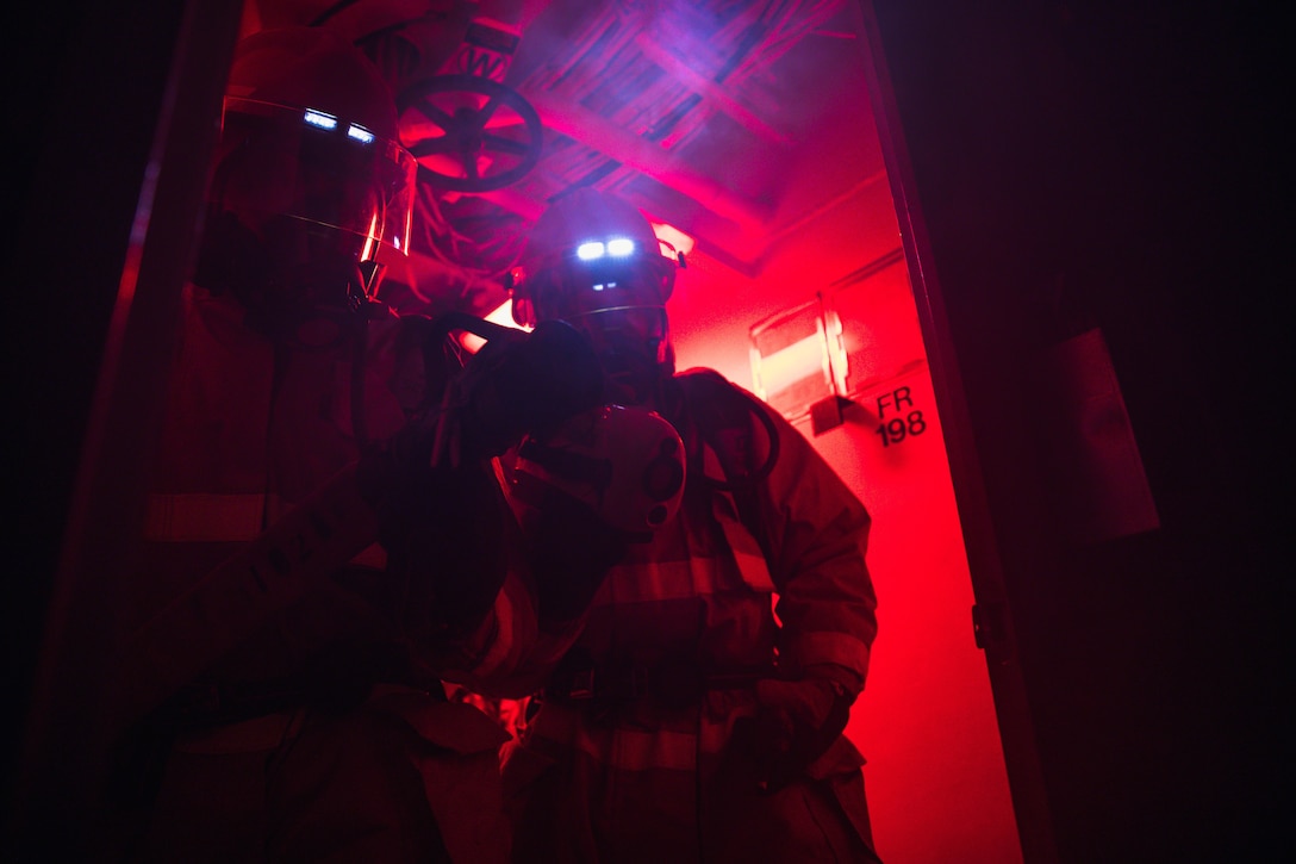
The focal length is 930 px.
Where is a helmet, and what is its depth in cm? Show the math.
Pixel: (305, 171)
Endpoints: (297, 297), (318, 28)
Size in pixels = √((318 - 297)² + (297 - 28)²) = 270 px
Physical size ≈ 37.8 cm
Distance from the camera = focal length × physical size / size in pixels = 930 × 37.8 / 270 = 130.2 cm
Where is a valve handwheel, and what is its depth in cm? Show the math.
Pixel: (469, 132)
Endpoints: (399, 111), (540, 153)
Size in pixels = √((540 - 399)² + (153 - 111)²) = 147 px
Physical size ≈ 28.1 cm
Distance from the camera = focal length × physical size / size in pixels = 930 × 28.1 / 147 = 177.8 cm
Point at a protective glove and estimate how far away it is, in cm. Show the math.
Pixel: (516, 392)
Endpoints: (431, 451), (591, 346)
Size in pixels = √((591 - 431)² + (451 - 346)²) = 191 px
Physical size ≈ 20.5 cm
Distance from the camera = focal length × physical size / size in pixels = 930 × 20.5 / 191 = 99.8 cm
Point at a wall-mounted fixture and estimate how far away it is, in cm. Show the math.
Pixel: (801, 364)
Endpoints: (790, 309), (816, 434)
Size in pixels = √((816 - 790)² + (434 - 309)²) = 128 px
Physical size ≈ 26.2 cm
Distance from the camera = focal length × physical size / size in pixels = 930 × 26.2 / 128 = 190.4 cm
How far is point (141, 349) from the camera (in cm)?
61.8
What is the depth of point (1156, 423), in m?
0.78
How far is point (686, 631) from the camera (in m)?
1.36
